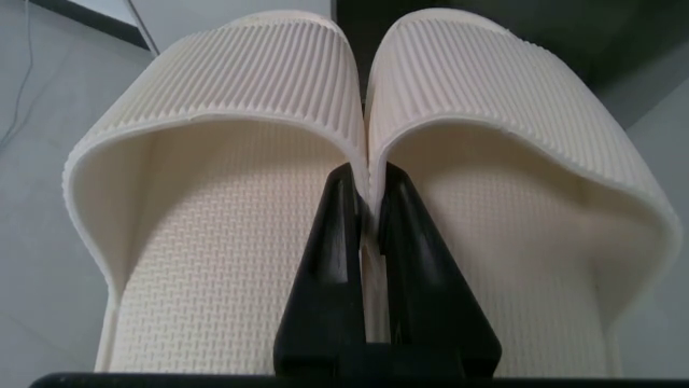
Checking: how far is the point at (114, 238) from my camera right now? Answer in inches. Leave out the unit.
7.4
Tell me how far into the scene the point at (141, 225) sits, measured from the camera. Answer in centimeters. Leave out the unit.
20.3
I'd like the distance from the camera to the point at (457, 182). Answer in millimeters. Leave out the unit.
197
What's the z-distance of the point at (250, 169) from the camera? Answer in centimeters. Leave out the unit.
23.6
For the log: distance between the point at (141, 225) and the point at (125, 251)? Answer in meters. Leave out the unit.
0.021
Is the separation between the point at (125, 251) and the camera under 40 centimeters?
yes
